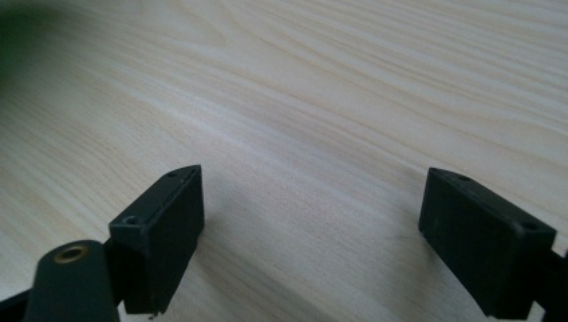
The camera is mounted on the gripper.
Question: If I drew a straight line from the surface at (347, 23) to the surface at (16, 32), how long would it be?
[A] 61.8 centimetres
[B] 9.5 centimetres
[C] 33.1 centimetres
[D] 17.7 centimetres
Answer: [D] 17.7 centimetres

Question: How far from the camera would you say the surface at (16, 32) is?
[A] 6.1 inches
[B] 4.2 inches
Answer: [A] 6.1 inches

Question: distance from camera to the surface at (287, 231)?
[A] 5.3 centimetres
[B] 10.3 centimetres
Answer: [B] 10.3 centimetres

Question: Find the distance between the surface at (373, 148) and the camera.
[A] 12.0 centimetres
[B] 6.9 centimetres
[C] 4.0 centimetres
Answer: [A] 12.0 centimetres

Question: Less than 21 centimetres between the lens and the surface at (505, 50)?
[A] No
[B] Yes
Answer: [B] Yes

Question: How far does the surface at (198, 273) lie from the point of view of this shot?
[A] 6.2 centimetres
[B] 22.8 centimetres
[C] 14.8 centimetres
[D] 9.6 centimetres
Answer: [D] 9.6 centimetres

